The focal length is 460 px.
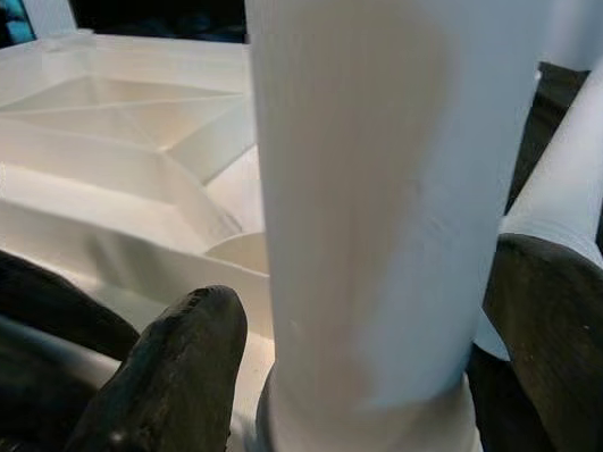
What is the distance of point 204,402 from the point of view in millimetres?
71

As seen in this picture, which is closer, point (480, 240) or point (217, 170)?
point (480, 240)

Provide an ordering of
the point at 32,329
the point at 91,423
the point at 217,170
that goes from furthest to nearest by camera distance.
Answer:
the point at 217,170, the point at 32,329, the point at 91,423

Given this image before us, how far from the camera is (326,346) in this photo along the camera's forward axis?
2.76 inches

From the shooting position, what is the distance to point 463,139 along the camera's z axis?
0.177ft

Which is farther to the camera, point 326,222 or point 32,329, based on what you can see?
point 32,329

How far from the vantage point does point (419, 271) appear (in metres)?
0.062

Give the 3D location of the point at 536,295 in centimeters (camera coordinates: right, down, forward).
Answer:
(3.8, 1.1, 7.3)

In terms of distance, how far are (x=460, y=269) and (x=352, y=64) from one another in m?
0.032

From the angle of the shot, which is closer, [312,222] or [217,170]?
[312,222]

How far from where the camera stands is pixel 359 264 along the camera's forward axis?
0.202ft

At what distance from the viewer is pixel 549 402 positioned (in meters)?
0.069

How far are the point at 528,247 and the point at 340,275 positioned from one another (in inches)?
1.64

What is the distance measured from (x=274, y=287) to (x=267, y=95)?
30 mm

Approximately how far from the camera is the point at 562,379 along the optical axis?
65mm

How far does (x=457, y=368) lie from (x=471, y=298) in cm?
1.6

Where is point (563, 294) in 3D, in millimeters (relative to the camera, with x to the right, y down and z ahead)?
(41, 11, 70)

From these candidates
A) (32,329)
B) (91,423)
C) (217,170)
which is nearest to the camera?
(91,423)

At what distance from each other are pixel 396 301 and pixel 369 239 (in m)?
0.011

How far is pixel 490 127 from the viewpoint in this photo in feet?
0.178

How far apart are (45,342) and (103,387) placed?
0.109m

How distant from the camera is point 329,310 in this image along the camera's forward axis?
2.61 inches

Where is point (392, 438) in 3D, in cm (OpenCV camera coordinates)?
(1.6, 3.7, 7.8)
